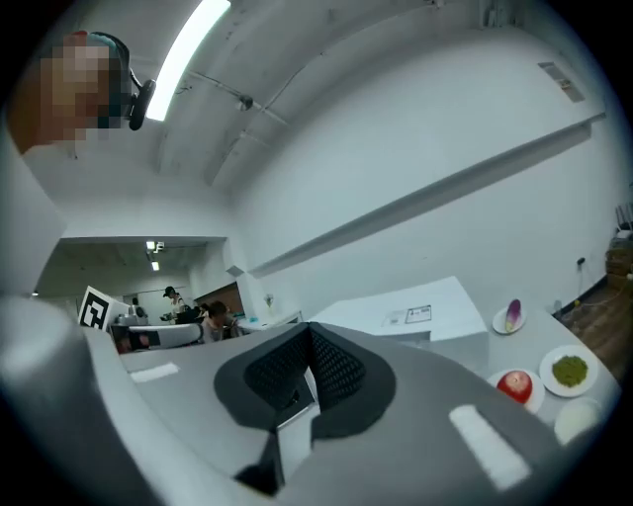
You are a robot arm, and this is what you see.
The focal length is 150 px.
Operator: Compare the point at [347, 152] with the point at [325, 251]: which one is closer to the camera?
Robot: point at [347, 152]
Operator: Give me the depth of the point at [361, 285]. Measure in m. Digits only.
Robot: 1.39
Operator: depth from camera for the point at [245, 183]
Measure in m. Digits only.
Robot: 2.24
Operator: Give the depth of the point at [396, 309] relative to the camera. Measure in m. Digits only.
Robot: 0.30
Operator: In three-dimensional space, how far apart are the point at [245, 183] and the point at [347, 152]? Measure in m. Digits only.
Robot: 1.78
